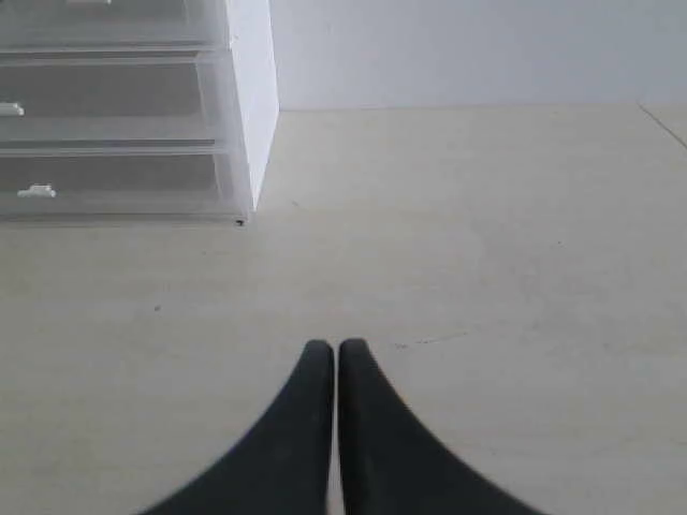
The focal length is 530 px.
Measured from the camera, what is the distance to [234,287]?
0.394 metres

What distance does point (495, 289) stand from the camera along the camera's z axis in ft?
1.264

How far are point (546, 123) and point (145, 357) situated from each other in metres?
0.515

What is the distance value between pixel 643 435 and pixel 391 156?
0.362m

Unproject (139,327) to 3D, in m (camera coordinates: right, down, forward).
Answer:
(-0.138, 0.062, 0.361)

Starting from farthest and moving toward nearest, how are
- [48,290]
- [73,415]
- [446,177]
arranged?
[446,177] > [48,290] > [73,415]

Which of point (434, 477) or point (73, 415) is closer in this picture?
point (434, 477)

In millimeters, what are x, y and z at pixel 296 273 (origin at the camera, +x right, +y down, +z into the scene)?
(-35, 28, 405)

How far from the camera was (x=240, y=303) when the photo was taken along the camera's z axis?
1.243 feet

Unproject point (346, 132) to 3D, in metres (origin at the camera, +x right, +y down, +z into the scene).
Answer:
(0.005, -0.123, 0.624)

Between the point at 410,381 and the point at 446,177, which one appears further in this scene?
the point at 446,177

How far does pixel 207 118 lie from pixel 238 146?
3.3cm

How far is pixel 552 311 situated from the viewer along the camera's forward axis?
36.5 cm

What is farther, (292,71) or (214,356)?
(292,71)

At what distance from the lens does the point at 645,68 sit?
25.25 inches

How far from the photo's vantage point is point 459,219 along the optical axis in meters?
0.465

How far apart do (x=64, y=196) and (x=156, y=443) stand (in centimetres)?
26.0

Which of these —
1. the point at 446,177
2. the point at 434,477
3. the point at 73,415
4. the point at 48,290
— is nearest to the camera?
the point at 434,477

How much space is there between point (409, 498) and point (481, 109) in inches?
26.04

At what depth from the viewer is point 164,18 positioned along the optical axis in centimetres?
37.8

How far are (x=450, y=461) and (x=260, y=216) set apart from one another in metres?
0.415

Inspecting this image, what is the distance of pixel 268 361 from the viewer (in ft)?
1.092

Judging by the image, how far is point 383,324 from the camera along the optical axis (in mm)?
357
